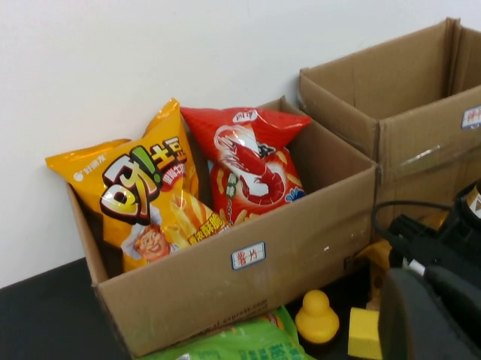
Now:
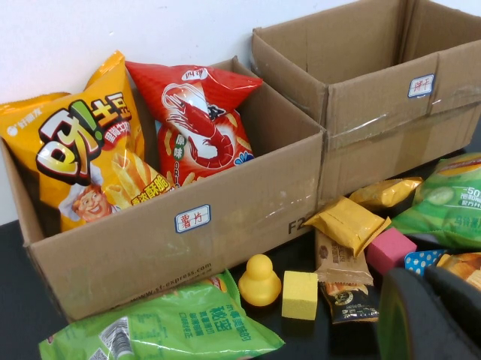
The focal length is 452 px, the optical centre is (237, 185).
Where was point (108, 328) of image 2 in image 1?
out of view
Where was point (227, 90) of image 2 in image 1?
[276, 129]
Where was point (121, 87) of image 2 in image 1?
[177, 132]
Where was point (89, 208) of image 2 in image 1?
[150, 246]
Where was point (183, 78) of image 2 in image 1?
[234, 120]
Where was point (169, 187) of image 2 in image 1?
[223, 224]
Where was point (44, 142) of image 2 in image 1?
[108, 186]
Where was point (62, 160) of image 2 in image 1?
[124, 202]
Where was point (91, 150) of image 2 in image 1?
[150, 192]
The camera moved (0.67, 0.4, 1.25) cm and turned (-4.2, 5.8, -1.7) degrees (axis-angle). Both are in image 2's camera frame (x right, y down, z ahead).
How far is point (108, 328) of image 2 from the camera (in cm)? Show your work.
In image 1: out of view, so can't triangulate
Depth by eye ≈ 39.4 cm
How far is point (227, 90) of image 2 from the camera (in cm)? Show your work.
In image 1: (276, 129)
Lens distortion: small
Without the rotation = (276, 129) rotated by (4.2, -5.8, 1.7) degrees = (232, 96)
Disparity in y = 96 − 90 = 6 px, too small to triangulate
Depth by eye ≈ 55.8 cm
